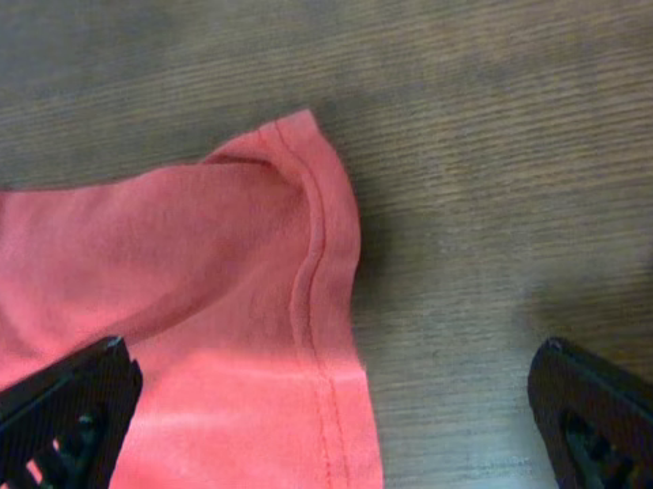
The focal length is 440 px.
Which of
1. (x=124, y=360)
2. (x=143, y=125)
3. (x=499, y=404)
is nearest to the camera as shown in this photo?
(x=124, y=360)

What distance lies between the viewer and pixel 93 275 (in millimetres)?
162

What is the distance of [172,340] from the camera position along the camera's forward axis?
15.4 centimetres

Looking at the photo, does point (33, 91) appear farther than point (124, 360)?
Yes

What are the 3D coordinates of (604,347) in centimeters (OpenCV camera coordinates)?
(9.2, 3.4, 14.4)

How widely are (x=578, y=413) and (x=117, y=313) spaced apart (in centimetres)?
14.6

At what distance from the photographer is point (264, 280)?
0.154 metres

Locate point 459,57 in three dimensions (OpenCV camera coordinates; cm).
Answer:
(4.8, -6.7, 15.7)

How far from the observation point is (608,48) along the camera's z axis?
0.499ft

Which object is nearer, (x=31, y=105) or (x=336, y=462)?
(x=336, y=462)

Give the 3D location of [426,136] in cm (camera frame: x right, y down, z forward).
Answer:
(3.5, -3.8, 15.6)

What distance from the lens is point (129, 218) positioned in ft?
0.527

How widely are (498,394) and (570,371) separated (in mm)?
72

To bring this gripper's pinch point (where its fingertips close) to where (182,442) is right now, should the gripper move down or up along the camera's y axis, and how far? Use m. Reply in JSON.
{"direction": "down", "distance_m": 0.035}

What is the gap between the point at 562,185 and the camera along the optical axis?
150 millimetres

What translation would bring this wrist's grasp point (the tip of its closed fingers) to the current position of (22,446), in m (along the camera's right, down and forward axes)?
(-0.044, -0.006, -0.032)

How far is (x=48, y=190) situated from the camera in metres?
0.169

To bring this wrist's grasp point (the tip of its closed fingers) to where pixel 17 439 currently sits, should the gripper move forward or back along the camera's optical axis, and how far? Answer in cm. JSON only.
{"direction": "back", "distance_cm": 3.2}

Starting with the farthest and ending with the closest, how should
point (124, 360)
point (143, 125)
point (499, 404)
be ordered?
point (143, 125) → point (499, 404) → point (124, 360)

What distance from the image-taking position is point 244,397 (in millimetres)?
152

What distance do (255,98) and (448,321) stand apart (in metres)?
0.106

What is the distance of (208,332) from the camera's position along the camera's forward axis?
0.500 feet

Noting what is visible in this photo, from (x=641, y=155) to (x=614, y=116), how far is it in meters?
0.016

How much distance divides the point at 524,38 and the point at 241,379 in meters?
0.156

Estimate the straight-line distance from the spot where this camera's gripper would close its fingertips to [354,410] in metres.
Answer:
0.059

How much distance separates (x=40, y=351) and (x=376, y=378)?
124 mm
